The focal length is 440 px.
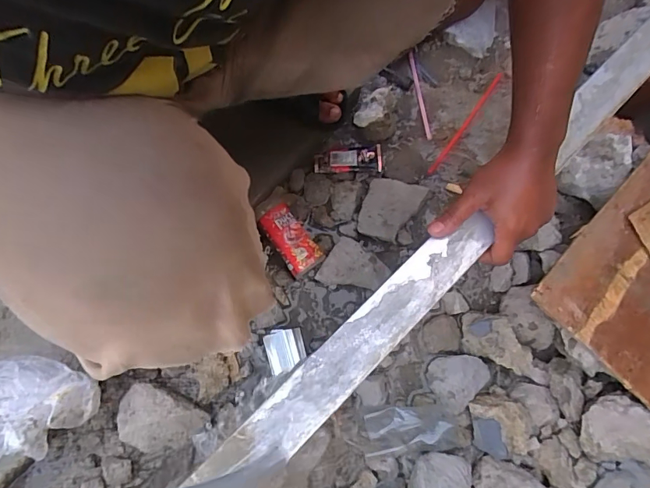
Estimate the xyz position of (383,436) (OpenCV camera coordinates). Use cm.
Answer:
(8.4, 27.7, 62.9)

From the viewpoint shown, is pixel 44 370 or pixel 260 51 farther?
pixel 44 370

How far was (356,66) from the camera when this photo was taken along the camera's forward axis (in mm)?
413

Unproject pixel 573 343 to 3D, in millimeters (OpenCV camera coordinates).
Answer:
(340, 136, 600)

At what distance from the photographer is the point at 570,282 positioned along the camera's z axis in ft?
1.98

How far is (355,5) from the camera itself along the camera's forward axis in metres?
0.36

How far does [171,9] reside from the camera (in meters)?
0.25

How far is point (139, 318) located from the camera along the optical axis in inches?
8.22

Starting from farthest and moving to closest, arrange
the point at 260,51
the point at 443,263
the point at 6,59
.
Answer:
the point at 443,263
the point at 260,51
the point at 6,59

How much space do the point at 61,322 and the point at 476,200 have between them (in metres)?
0.37

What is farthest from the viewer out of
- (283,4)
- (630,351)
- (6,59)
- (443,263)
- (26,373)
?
(630,351)

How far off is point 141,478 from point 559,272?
2.089 ft

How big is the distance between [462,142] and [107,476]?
74.0cm

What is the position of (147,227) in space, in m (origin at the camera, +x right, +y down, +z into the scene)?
(-0.085, -0.008, 0.211)

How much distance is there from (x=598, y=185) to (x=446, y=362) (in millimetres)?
369

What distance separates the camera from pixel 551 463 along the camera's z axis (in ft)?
2.04

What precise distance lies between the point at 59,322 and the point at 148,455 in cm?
45.1

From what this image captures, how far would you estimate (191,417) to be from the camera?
0.59 metres

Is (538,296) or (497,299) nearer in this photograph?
(538,296)

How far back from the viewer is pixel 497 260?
0.46m

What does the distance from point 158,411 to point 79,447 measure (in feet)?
0.39

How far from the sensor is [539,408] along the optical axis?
637 mm

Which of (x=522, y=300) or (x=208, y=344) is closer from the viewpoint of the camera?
(x=208, y=344)
